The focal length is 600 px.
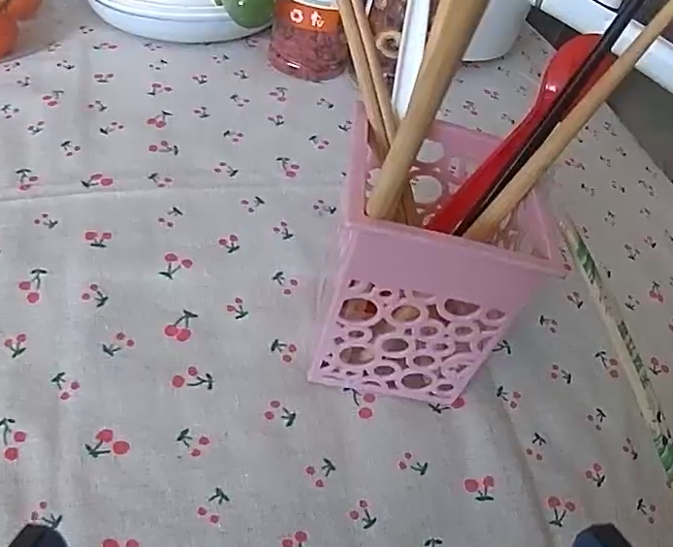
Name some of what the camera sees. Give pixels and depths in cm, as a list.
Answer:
- pink holder (433, 296): 21.3 cm
- red spoon (557, 77): 21.9 cm
- beige tablecloth (150, 432): 22.6 cm

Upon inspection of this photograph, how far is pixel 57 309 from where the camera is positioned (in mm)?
252

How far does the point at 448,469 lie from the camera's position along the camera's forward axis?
24.4 cm

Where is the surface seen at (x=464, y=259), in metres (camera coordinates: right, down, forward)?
(0.042, -0.005, 0.196)

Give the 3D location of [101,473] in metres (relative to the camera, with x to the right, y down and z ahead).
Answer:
(-0.091, 0.076, 0.209)

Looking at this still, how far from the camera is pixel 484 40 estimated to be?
1.510 ft

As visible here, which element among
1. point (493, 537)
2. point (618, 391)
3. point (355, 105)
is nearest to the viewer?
point (493, 537)

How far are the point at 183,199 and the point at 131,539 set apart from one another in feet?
0.593

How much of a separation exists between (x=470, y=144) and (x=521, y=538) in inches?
6.60

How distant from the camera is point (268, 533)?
0.686 feet

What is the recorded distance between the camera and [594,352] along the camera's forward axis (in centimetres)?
31.2

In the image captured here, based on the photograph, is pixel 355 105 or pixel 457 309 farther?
pixel 355 105

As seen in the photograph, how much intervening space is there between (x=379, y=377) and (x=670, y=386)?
0.189 m

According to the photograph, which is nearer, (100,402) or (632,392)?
(100,402)

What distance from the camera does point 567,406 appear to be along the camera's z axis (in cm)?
28.2

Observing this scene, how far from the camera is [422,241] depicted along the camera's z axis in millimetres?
189

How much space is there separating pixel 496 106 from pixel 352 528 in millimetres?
362

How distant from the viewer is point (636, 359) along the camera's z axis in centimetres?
31.6
